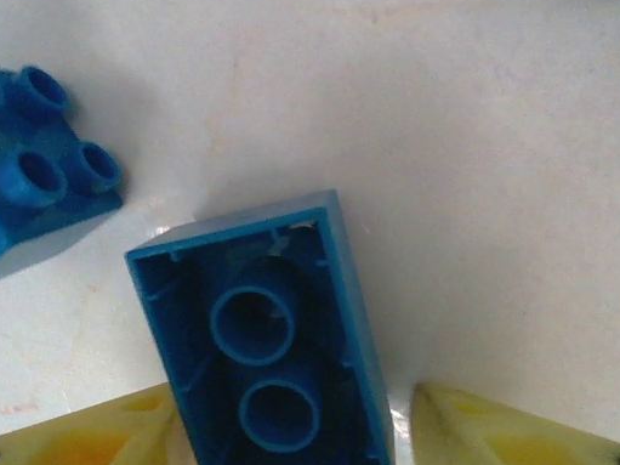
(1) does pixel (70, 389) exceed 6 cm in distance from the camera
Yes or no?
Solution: yes
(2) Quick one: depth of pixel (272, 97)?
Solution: 8.6 cm
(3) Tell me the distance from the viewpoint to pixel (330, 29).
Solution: 8.2 cm
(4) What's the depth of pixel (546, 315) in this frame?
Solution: 8.8 cm
